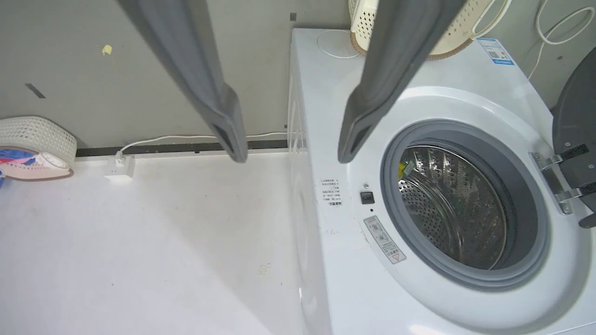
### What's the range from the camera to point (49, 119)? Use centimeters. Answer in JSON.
{"answer_cm": 78.6}

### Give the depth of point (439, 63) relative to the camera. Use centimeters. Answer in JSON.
{"answer_cm": 55.9}

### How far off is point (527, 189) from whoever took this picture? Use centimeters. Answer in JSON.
{"answer_cm": 45.2}

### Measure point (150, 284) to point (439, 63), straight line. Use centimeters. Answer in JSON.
{"answer_cm": 110.2}

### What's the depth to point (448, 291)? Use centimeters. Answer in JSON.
{"answer_cm": 34.8}

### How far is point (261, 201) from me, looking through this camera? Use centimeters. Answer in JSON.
{"answer_cm": 92.5}

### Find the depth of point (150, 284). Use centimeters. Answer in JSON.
{"answer_cm": 76.5}

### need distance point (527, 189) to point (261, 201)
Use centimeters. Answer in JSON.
{"answer_cm": 78.6}

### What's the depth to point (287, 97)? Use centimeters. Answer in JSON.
{"answer_cm": 82.8}

